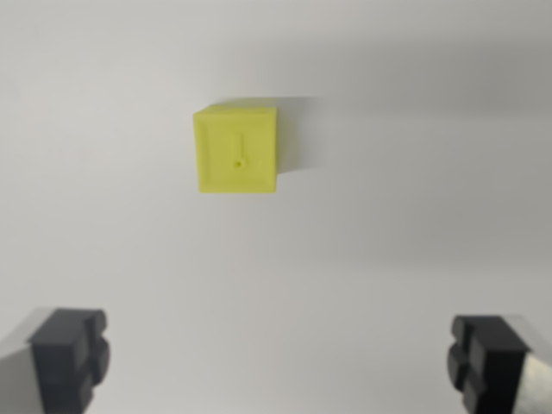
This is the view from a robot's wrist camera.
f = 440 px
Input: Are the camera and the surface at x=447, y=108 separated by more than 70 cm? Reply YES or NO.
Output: NO
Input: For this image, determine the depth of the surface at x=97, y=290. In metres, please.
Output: 0.383 m
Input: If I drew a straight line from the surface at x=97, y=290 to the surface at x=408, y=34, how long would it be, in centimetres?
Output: 32.7 cm
